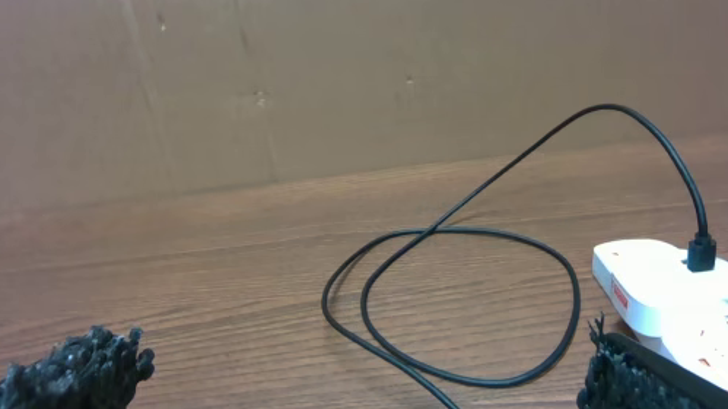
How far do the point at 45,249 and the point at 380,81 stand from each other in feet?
1.498

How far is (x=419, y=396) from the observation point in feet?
1.022

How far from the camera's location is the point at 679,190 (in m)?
0.480

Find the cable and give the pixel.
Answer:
(577, 304)

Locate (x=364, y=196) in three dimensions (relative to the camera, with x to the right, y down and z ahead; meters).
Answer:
(0.000, -0.010, 0.575)

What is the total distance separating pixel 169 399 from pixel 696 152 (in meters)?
0.601

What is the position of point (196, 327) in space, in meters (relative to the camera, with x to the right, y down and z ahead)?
(-0.142, 0.104, 0.405)

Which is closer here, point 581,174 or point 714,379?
point 714,379

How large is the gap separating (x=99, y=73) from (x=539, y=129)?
56.7 centimetres

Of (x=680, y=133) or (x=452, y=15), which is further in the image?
(x=680, y=133)

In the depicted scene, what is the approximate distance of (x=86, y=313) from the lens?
0.446m

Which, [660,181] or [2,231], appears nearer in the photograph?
[660,181]

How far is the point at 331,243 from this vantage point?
1.611 ft

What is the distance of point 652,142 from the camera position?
0.588m

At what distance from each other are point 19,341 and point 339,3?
0.467m

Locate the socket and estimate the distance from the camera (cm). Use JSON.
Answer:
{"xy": [674, 291], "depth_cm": 28.3}

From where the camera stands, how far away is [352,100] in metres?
0.597

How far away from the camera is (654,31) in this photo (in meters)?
0.543

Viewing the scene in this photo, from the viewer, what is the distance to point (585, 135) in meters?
0.604
